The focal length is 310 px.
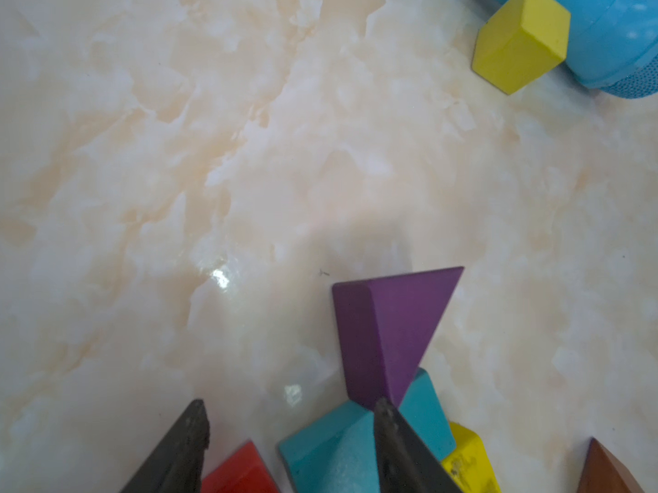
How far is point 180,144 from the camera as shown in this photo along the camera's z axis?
0.362 feet

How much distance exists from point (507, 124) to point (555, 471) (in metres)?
0.167

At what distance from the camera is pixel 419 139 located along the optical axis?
15.8 centimetres

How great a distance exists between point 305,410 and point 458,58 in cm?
18.4

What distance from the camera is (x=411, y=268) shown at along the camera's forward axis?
0.145 metres

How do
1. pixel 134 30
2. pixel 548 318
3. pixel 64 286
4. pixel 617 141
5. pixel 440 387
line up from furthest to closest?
pixel 617 141 → pixel 548 318 → pixel 440 387 → pixel 134 30 → pixel 64 286

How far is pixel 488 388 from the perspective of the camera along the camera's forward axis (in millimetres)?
153

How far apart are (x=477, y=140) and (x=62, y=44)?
190mm

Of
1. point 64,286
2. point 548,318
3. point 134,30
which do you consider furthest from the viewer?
point 548,318

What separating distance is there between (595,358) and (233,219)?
8.02 inches

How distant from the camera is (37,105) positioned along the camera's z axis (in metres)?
0.092

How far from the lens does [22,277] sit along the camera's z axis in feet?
0.278

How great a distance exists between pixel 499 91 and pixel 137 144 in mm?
191

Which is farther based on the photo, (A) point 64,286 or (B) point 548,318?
(B) point 548,318

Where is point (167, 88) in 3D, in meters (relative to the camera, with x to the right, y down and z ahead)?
(-0.062, -0.057, 0.111)

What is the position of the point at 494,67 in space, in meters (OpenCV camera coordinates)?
(0.087, -0.090, 0.176)

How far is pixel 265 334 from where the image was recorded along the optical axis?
4.46 inches

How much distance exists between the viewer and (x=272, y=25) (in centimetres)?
13.4

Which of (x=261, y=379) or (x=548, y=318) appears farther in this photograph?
(x=548, y=318)

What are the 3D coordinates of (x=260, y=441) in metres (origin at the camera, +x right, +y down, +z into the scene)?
(-0.025, 0.065, 0.107)

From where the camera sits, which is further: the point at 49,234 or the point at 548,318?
the point at 548,318

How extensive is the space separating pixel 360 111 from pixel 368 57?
28 millimetres

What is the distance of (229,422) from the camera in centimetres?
10.4
